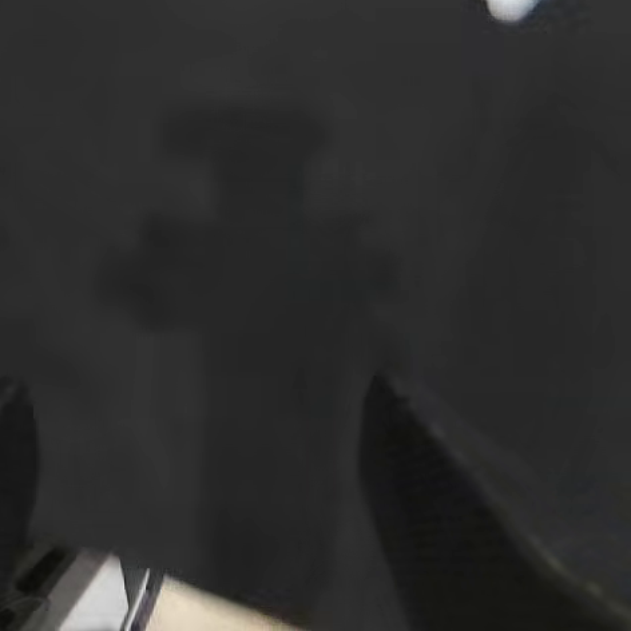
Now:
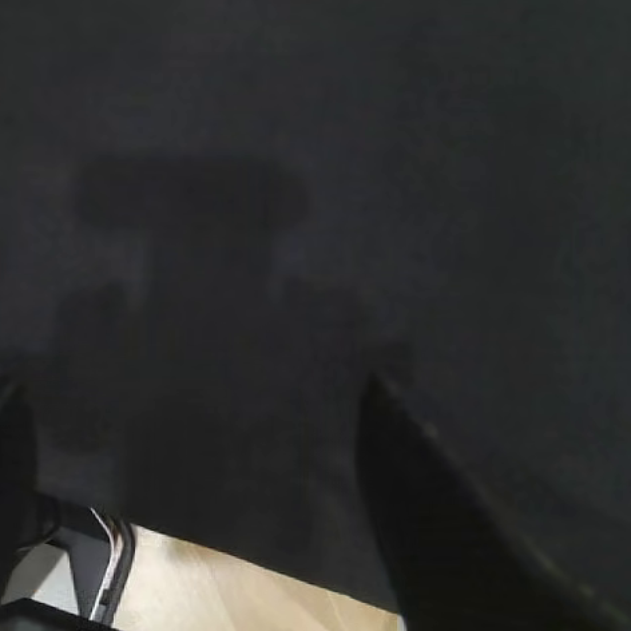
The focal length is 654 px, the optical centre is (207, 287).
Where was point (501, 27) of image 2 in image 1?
[487, 271]
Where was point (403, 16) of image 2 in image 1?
[413, 261]
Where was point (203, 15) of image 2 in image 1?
[266, 257]
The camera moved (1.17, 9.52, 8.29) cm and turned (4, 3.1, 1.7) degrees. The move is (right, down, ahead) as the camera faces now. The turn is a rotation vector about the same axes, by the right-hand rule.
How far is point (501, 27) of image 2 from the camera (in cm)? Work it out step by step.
Match in image 1: (487, 271)
Lens distortion: small
Corrected for the turn = (487, 271) rotated by (-4, -3.1, -1.7) degrees = (446, 309)
Disparity in y = 309 − 27 = 282 px
Pixels from centre = 309 − 287 = 22 px
Depth = (focal length × move down − pixels from centre × move ahead) ÷ disparity = (654 × 9.52 − 22 × 8.29) ÷ 282 = (6226.08 − 182.38) ÷ 282 = 6043.7 ÷ 282 = 21.4 cm
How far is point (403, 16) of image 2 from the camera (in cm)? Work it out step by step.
Match in image 1: (413, 261)
Lens distortion: small
Corrected for the turn = (413, 261) rotated by (-4, -3.1, -1.7) degrees = (374, 301)
Disparity in y = 301 − 16 = 285 px
Pixels from centre = 301 − 287 = 14 px
Depth = (focal length × move down − pixels from centre × move ahead) ÷ disparity = (654 × 9.52 − 14 × 8.29) ÷ 285 = (6226.08 − 116.06) ÷ 285 = 6110.02 ÷ 285 = 21.4 cm
